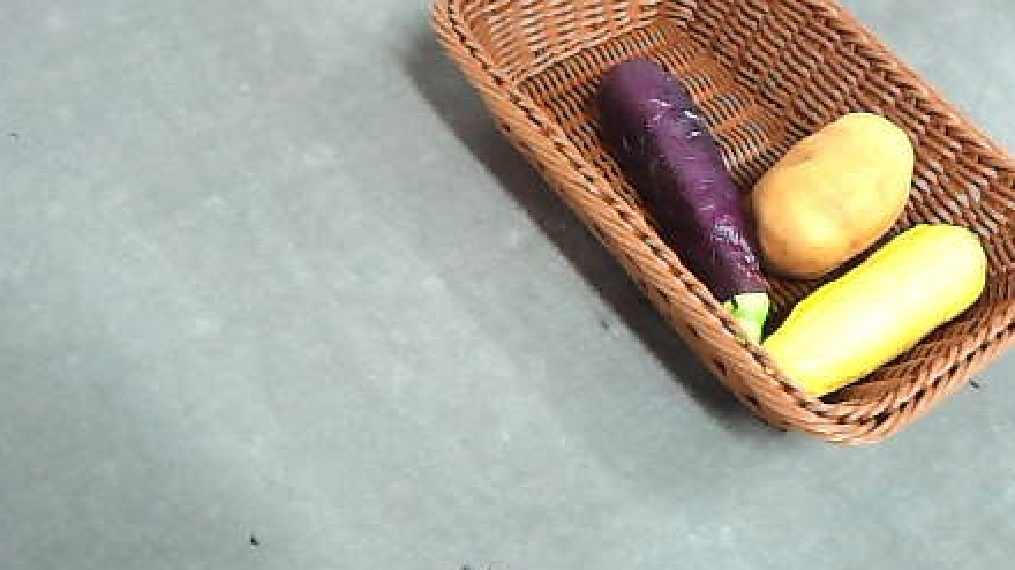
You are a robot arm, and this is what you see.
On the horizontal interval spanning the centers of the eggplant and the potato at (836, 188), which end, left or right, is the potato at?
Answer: Right
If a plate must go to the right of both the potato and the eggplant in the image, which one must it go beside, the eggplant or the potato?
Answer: The potato
